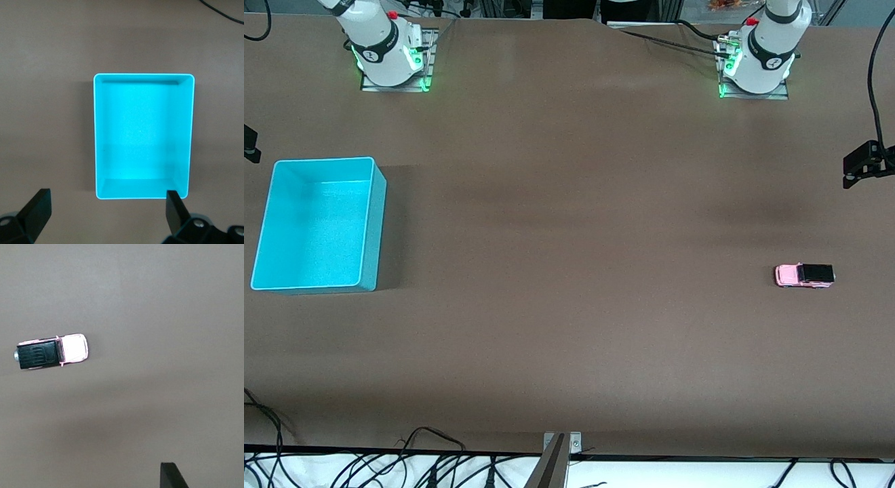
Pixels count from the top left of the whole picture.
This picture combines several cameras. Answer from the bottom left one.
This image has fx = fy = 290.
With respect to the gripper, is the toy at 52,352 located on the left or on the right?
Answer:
Left
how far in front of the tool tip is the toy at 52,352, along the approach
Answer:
346 mm
